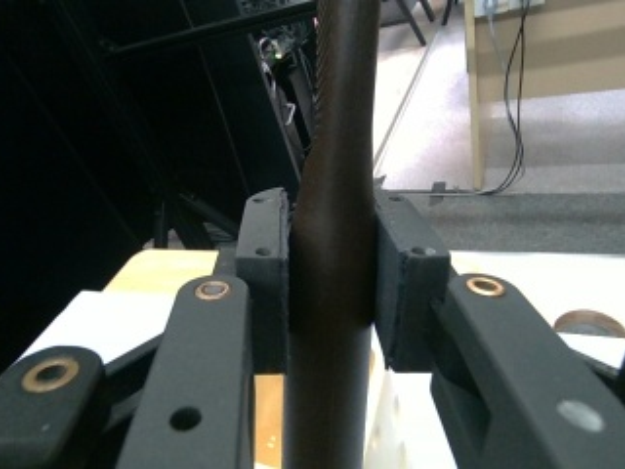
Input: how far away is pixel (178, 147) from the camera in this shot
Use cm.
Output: 137.8 cm
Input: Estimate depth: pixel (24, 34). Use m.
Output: 1.034 m
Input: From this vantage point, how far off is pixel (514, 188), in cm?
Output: 150.9 cm
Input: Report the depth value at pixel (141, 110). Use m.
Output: 1.300 m
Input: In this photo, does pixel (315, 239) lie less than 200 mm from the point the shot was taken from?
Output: yes
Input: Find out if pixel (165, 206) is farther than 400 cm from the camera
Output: no
